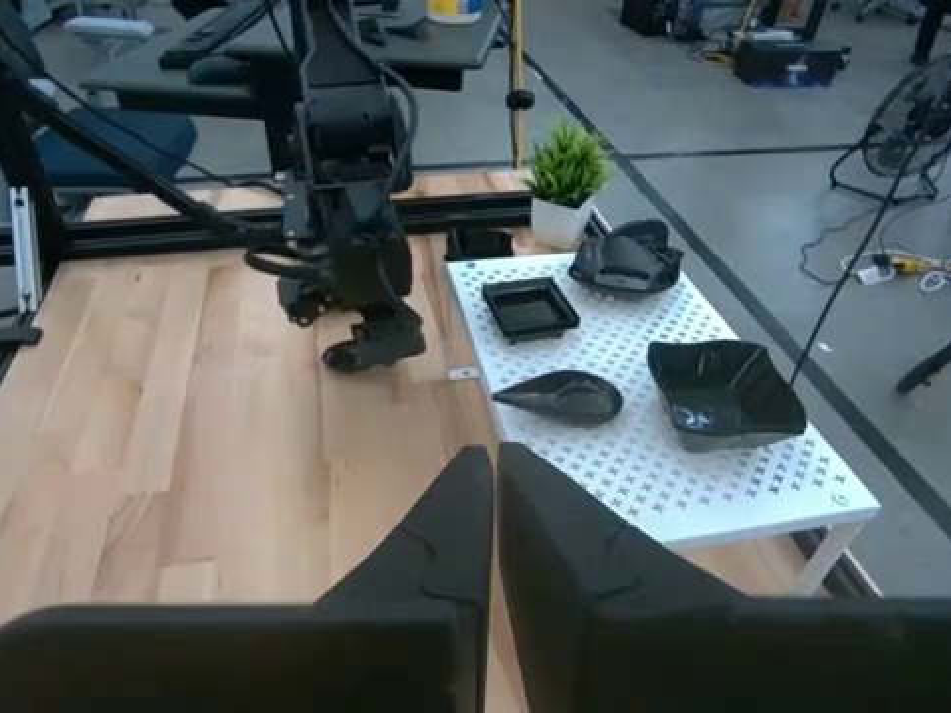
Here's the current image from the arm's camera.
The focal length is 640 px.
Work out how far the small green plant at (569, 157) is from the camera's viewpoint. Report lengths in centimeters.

The small green plant at (569, 157) sits about 81.0 cm away.

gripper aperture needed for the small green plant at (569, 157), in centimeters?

About 10.3 cm, judging by the image.

